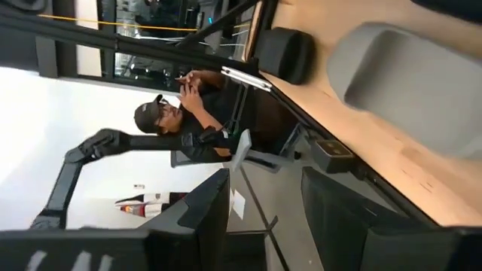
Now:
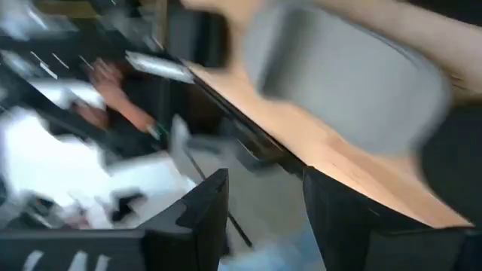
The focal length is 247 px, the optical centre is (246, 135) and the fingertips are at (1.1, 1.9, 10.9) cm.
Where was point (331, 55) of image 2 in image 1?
[415, 72]
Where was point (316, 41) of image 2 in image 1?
[402, 60]
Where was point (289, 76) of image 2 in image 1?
[370, 90]
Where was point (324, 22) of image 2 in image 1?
[412, 44]
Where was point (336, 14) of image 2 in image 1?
[426, 38]
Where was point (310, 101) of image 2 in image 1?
[389, 111]
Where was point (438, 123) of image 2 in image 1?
out of view
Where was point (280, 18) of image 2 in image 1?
[369, 38]
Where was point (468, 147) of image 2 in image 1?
out of view
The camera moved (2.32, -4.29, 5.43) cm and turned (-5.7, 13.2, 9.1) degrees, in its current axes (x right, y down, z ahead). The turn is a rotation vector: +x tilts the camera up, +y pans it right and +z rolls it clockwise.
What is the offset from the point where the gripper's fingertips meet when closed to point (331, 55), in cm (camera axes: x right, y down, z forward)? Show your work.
Same point in image 1: (415, 72)
Lens distortion: small
Without the rotation = (415, 72) rotated by (5.7, -13.2, -9.1) degrees = (333, 34)
Parallax in y = 34 − 55 = -21 px
Pixels from centre = 34 − 135 = -101 px
Depth = (focal length × move down − pixels from centre × move ahead) / parallax = (247 × (-4.29) − (-101) × 5.43) / (-21) = (-1059.63 − (-548.43)) / (-21) = -511.2 / (-21) = 24.3 cm
Right of the camera = (x − centre x) × depth / focal length = (331 − 246) × 24.3 / 247 = 8.4 cm
Down from the camera = (y − centre y) × depth / focal length = (55 − 135) × 24.3 / 247 = -7.9 cm
Offset = (right, down, depth) − fingertips = (8.4, -7.9, 24.3) − (1.1, 1.9, 10.9) = (7.3, -9.8, 13.4) cm
Would closing now pinch that exact spot? no
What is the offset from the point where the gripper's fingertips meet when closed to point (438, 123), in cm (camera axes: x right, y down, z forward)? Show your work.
Same point in image 1: out of view, so can't triangulate
Depth by eye ≈ 17.2 cm
Right of the camera ≈ 13.6 cm
Down from the camera ≈ -0.8 cm
Offset = (right, down, depth) − fingertips = (13.6, -0.8, 17.2) − (1.1, 1.9, 10.9) = (12.5, -2.7, 6.3) cm
Would closing now pinch that exact spot? no
